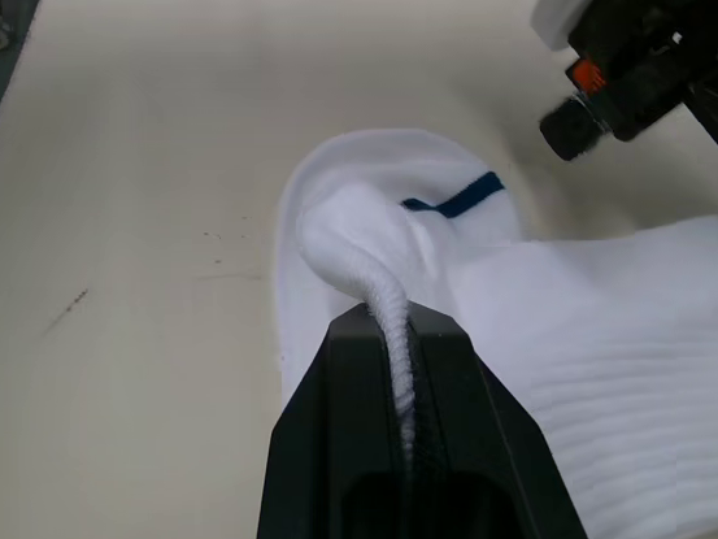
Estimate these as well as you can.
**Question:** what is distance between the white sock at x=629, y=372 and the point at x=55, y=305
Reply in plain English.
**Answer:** Best guess: 0.154 meters.

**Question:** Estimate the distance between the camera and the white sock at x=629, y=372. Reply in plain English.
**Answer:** About 0.111 meters from the camera.

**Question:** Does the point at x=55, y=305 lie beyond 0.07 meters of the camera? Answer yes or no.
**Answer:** Yes.

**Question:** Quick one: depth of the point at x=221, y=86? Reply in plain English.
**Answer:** 0.211 meters from the camera.

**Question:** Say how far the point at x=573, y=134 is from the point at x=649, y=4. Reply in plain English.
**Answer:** 0.037 meters

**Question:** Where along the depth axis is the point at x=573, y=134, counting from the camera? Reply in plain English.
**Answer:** Looks like 0.136 meters.

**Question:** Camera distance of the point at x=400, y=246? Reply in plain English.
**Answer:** Approximately 0.133 meters.

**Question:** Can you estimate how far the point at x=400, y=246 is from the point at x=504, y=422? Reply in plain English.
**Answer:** About 0.073 meters apart.

